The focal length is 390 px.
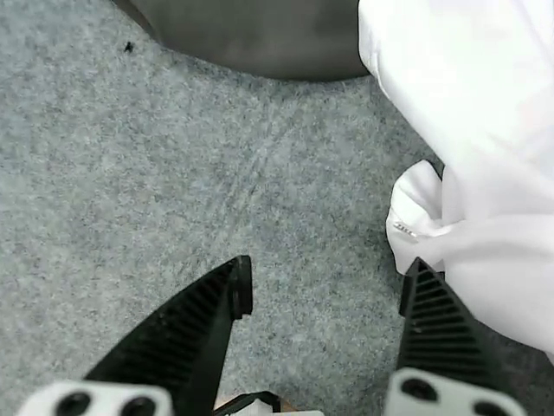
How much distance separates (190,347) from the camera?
0.296ft

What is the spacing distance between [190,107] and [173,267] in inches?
3.43

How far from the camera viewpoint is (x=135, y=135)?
213 mm

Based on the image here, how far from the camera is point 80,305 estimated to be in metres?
0.223

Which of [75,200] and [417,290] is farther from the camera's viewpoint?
[75,200]

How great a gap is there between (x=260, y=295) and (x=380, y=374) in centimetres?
7.7

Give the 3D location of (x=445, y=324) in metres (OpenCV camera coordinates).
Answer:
(0.043, 0.029, 0.096)

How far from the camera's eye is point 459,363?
0.273ft

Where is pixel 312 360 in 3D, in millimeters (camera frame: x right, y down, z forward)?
(25, 86, 215)

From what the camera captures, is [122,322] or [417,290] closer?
[417,290]

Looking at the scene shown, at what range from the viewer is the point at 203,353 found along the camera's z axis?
0.090 meters

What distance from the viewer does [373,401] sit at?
0.215 metres

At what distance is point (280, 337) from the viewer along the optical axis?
21.5 cm

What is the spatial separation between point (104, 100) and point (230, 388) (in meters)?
0.172

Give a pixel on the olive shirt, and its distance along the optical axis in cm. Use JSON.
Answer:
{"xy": [252, 35], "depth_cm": 19.9}

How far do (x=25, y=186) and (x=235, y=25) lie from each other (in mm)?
144

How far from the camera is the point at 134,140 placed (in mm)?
213
